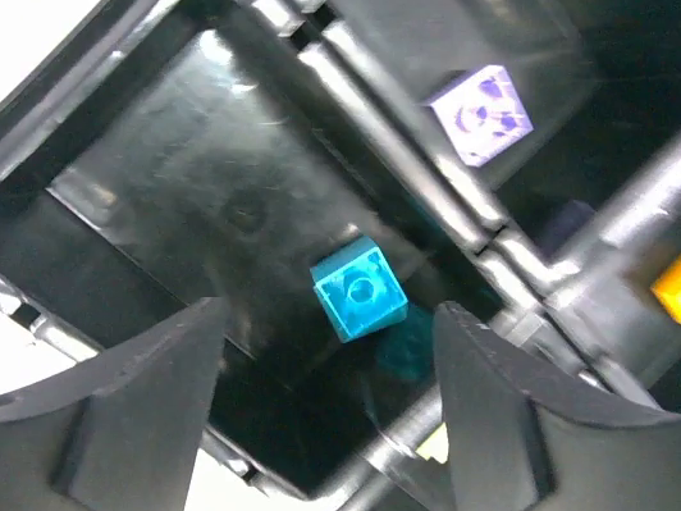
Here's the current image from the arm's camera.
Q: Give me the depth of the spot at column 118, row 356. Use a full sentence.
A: The camera sees the spot at column 118, row 356 at a depth of 9.7cm.
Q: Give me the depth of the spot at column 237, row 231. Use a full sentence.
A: The camera sees the spot at column 237, row 231 at a depth of 22.4cm.
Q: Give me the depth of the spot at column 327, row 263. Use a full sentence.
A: The camera sees the spot at column 327, row 263 at a depth of 22.6cm.
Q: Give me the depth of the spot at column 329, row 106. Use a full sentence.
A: The camera sees the spot at column 329, row 106 at a depth of 15.4cm.
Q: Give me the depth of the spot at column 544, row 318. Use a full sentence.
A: The camera sees the spot at column 544, row 318 at a depth of 17.9cm.
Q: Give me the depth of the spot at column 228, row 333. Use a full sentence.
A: The camera sees the spot at column 228, row 333 at a depth of 23.3cm.
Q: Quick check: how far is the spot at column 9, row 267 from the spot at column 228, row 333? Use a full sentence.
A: The spot at column 228, row 333 lies at a distance from the spot at column 9, row 267 of about 10.3cm.
